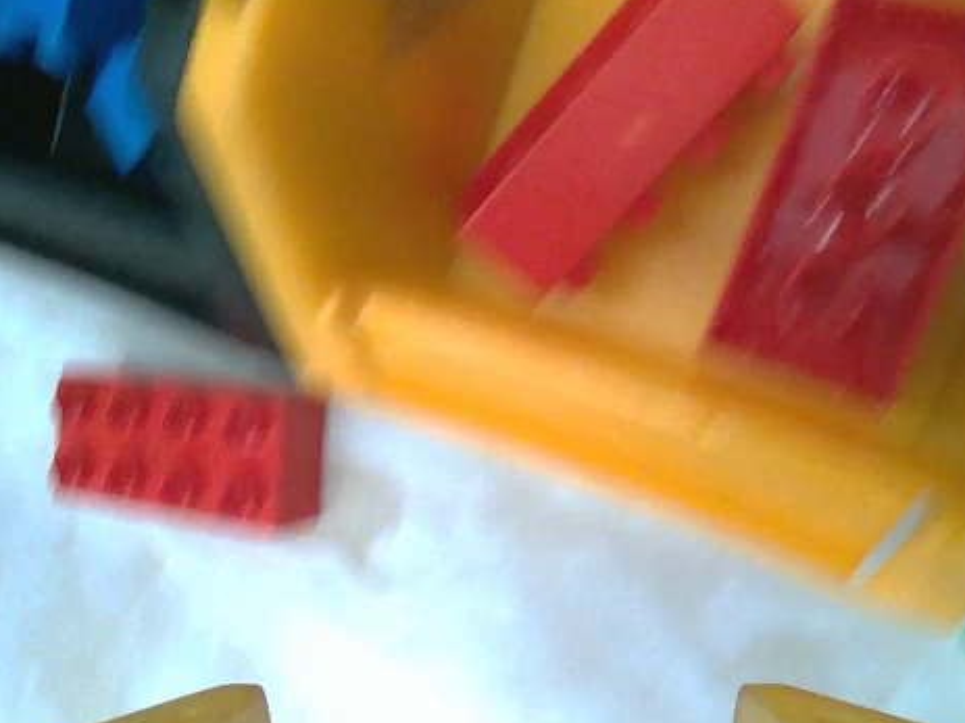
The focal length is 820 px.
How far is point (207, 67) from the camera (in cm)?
10.6
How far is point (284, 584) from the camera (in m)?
0.202
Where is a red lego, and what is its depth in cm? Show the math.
Pixel: (916, 86)
Opposite edges: (804, 372), (944, 11)
Span in the image = √((944 − 804)² + (372 − 11)²) = 387 px
True span ≈ 6.2 cm
Distance = focal length × true span ÷ span in the image = 820 × 6.2 ÷ 387 = 13.1 cm
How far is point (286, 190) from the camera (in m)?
0.120
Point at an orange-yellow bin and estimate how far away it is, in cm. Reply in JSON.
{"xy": [374, 42], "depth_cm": 12.6}
